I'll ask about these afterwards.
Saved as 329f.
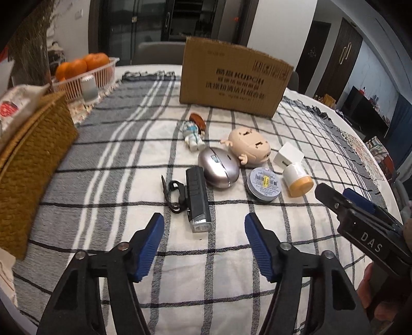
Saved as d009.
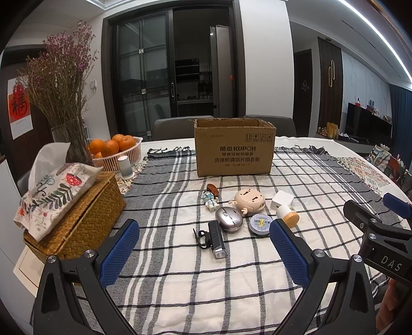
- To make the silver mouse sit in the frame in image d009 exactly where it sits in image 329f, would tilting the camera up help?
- no
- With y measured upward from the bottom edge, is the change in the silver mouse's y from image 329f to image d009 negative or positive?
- negative
